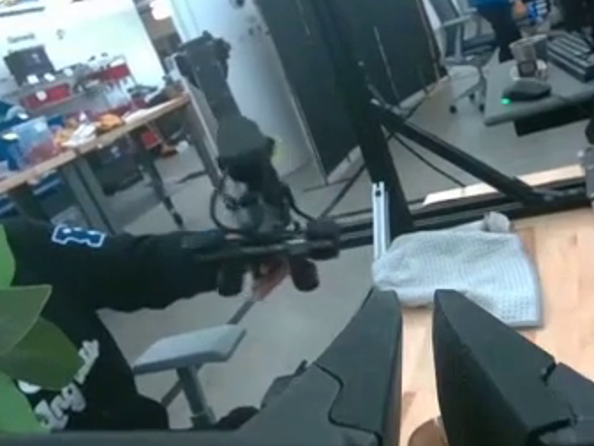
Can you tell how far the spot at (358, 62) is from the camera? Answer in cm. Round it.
86 cm
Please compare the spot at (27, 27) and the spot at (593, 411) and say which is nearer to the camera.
the spot at (593, 411)
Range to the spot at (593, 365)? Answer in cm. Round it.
52 cm
